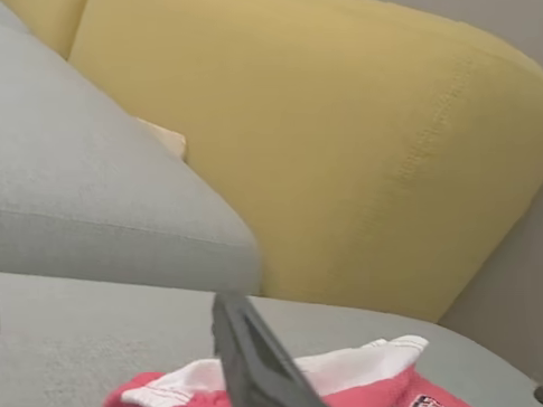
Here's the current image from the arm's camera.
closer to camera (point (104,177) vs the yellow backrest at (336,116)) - Point (104,177).
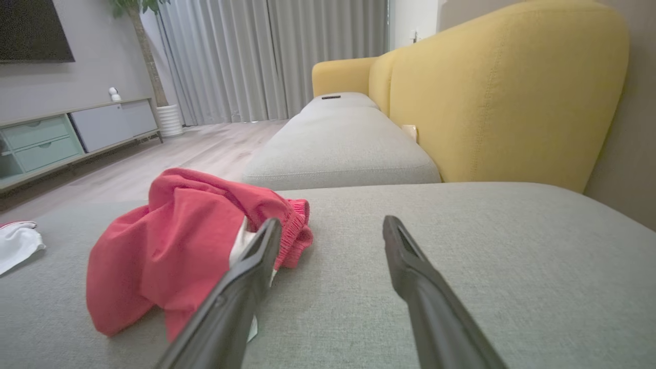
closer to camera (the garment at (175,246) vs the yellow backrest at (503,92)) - The garment.
